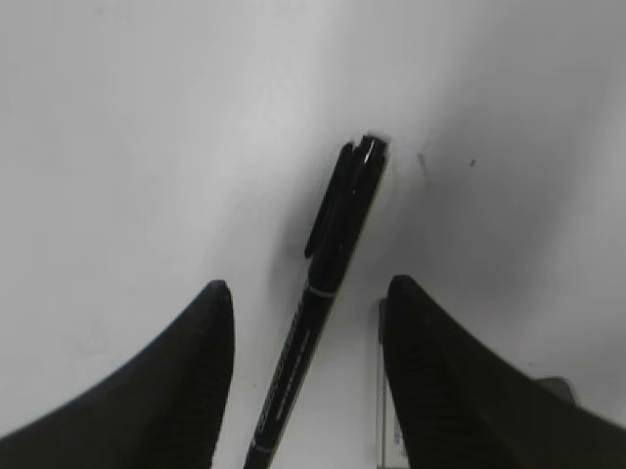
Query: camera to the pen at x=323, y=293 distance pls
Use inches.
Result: I'd estimate 5.4 inches.
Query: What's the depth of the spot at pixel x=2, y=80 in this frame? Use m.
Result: About 0.131 metres from the camera.
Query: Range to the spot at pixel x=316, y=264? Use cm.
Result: I'd say 13.6 centimetres.
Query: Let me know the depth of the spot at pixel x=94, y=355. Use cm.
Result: About 15.2 centimetres.
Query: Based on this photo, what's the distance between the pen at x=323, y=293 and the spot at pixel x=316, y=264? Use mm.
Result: Somewhere around 9 millimetres.
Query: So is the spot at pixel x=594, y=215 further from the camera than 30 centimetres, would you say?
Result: No.
